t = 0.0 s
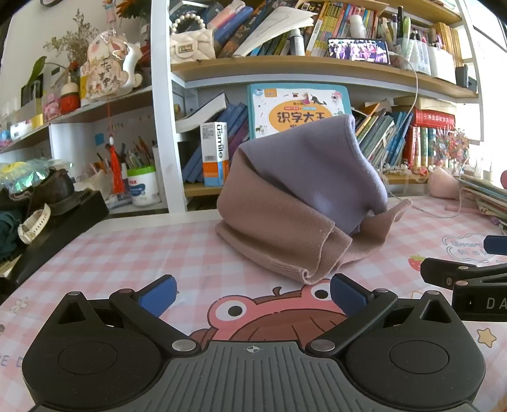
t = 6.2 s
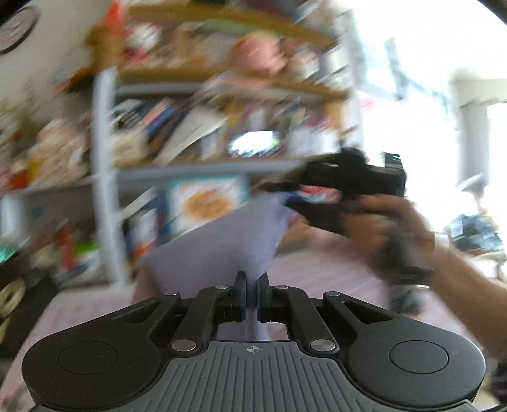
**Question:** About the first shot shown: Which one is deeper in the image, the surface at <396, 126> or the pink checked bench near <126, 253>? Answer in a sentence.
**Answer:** Of the two, the pink checked bench near <126, 253> and the surface at <396, 126>, the farther is the surface at <396, 126>.

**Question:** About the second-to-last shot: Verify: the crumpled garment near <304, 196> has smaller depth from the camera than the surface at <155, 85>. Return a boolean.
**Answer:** true

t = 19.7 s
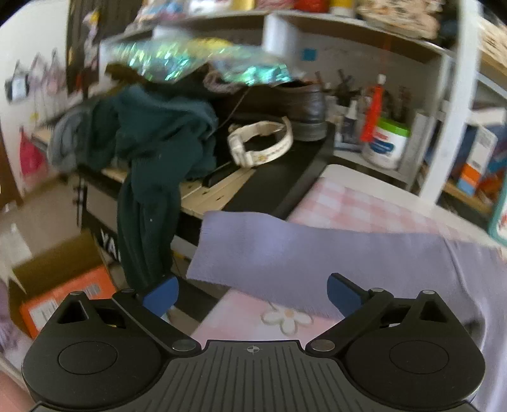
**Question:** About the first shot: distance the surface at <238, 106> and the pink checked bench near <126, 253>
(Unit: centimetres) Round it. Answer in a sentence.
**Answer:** The Euclidean distance from the surface at <238, 106> to the pink checked bench near <126, 253> measures 41 cm.

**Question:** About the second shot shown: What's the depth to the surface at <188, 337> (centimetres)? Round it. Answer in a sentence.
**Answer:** The camera sees the surface at <188, 337> at a depth of 6 cm.

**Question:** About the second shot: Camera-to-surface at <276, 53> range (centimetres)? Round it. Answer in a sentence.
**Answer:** Seen from the camera, the surface at <276, 53> lies at a depth of 66 cm.

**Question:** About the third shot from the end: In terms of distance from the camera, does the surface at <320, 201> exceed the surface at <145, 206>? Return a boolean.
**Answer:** false

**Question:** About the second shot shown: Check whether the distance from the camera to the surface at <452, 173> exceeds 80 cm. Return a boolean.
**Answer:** true

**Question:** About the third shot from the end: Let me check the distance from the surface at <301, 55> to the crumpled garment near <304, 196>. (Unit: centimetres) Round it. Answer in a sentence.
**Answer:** The Euclidean distance from the surface at <301, 55> to the crumpled garment near <304, 196> measures 35 cm.

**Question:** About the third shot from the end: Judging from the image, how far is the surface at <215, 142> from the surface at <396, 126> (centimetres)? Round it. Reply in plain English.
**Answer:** Straight-line distance, the surface at <215, 142> to the surface at <396, 126>: 49 cm.

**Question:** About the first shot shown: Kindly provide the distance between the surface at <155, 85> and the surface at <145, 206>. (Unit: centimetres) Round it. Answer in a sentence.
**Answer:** The direct distance between the surface at <155, 85> and the surface at <145, 206> works out to 30 cm.

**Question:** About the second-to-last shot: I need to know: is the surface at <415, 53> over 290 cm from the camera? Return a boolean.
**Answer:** false

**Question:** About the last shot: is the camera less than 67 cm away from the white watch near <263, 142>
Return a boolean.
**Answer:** true

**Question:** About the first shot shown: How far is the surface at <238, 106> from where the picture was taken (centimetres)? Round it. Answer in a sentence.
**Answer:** Along the camera's viewing axis, the surface at <238, 106> is 52 cm out.

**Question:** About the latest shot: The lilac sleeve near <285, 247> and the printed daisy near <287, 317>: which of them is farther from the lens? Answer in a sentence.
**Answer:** Comparing how far the lilac sleeve near <285, 247> and the printed daisy near <287, 317> are from the camera, the farther is the lilac sleeve.

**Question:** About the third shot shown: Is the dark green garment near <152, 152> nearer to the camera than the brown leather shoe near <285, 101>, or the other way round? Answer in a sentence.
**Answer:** Of the brown leather shoe near <285, 101> and the dark green garment near <152, 152>, the camera is closer to the dark green garment.

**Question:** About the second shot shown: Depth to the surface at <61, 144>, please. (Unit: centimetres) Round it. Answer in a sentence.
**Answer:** Seen from the camera, the surface at <61, 144> lies at a depth of 44 cm.

